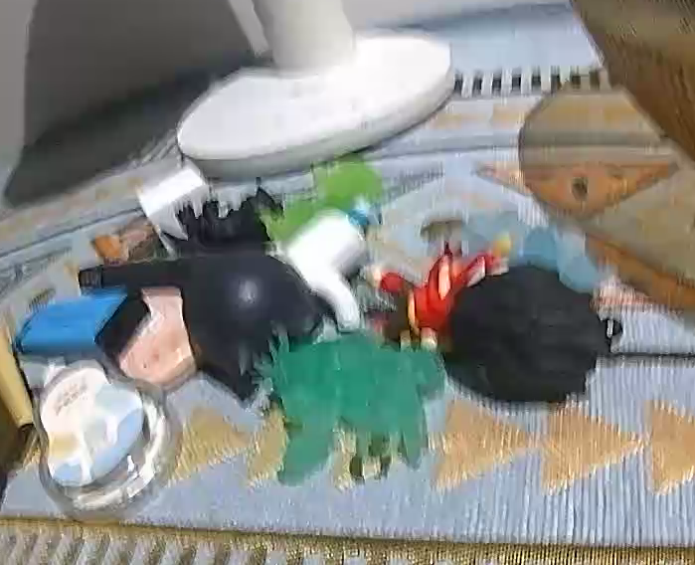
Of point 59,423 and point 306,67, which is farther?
point 306,67

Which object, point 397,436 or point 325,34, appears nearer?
point 397,436

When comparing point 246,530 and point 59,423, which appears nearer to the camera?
point 246,530

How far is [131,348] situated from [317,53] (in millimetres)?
218

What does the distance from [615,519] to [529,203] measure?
13.0cm

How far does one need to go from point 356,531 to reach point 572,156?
7.09 inches

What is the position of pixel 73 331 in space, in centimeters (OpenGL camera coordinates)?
(-9.9, -1.3, -20.7)

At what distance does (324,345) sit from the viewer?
16.7cm

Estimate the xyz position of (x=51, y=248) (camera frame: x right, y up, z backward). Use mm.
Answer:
(-168, 30, -327)

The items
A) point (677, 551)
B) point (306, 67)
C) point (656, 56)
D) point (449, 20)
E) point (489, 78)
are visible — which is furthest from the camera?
point (449, 20)

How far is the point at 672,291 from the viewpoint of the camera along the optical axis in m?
0.171

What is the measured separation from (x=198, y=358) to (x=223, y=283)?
3.3 cm

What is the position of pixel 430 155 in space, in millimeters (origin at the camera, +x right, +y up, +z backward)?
(36, 58, -269)

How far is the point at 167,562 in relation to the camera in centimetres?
14.5

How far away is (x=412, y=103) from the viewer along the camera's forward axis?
0.933 ft

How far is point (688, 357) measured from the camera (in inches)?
5.93

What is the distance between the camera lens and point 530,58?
0.335 m

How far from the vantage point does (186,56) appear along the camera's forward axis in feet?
1.444

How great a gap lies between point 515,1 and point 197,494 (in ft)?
1.183

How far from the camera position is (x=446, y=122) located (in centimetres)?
29.0

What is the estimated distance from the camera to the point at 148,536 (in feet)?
0.501

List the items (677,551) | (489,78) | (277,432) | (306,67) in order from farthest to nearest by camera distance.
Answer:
(306,67) > (489,78) > (277,432) > (677,551)

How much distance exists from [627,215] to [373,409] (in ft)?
0.401
